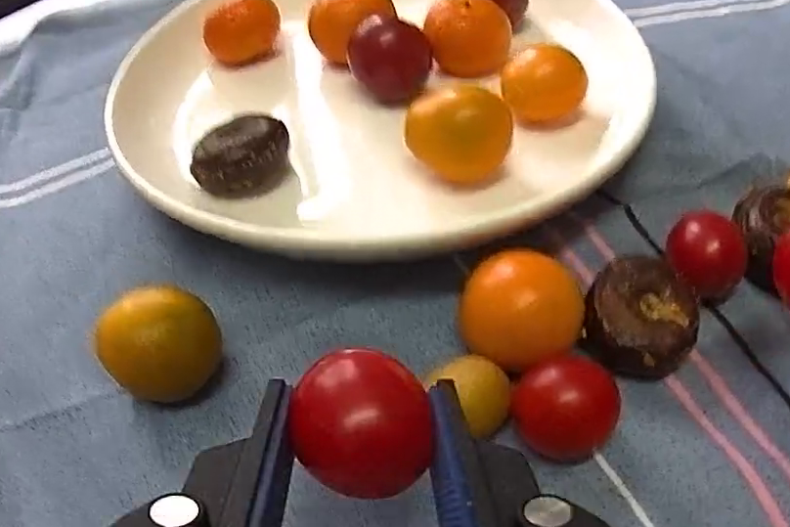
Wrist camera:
(1) Width of the yellow fruit located at (157, 338) please. (Unit: cm) Format: JSON
Solution: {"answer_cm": 3.9}
(2) Let's figure out how wide the red tomato located at (358, 409) is. (Unit: cm) Format: JSON
Solution: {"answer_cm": 2.7}
(3) Which is nearer to us in this shot, the white plate located at (358, 197) or the red tomato located at (358, 409)? Format: JSON
Solution: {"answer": "red tomato"}
(4) How far back from the lens is the yellow fruit located at (157, 338)? (Unit: cm) Format: JSON
Solution: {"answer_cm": 17.7}
